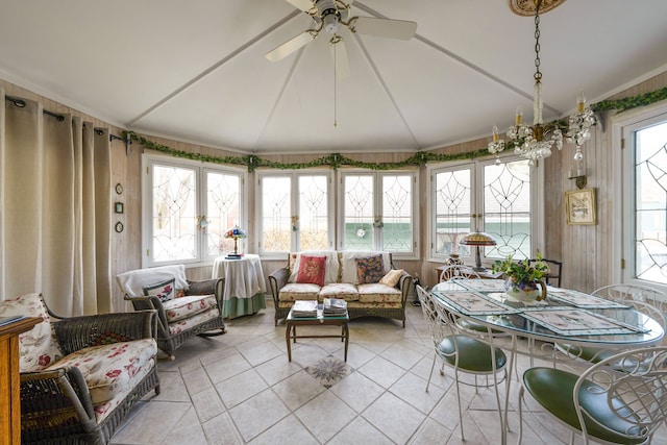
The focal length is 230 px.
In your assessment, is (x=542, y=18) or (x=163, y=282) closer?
(x=542, y=18)

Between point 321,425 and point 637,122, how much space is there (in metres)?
3.84

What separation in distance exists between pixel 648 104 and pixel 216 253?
211 inches

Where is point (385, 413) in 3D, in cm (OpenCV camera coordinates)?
(38, 139, 166)

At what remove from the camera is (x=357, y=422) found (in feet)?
5.19

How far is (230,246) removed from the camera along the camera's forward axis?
13.1 ft

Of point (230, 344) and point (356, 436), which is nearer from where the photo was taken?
point (356, 436)

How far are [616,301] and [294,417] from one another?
2707mm

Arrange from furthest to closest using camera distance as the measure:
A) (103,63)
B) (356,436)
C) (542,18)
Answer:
(103,63) > (542,18) > (356,436)

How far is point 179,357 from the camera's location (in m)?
2.36

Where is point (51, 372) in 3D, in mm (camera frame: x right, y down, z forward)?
(-1465, 780, 1186)

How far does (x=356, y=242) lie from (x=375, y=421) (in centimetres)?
276

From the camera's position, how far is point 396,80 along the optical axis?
265cm

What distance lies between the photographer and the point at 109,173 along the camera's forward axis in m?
2.68

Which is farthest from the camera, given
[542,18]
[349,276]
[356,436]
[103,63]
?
[349,276]

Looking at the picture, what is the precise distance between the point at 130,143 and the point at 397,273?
13.4 ft

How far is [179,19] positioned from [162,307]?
2.53 meters

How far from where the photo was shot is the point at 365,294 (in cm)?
308

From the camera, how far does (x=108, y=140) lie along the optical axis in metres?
2.68

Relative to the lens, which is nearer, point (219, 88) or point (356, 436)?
point (356, 436)

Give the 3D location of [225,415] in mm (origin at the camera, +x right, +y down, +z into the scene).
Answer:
(-780, 1395, 1650)

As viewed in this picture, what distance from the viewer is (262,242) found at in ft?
13.6

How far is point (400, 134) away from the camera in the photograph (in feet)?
12.2
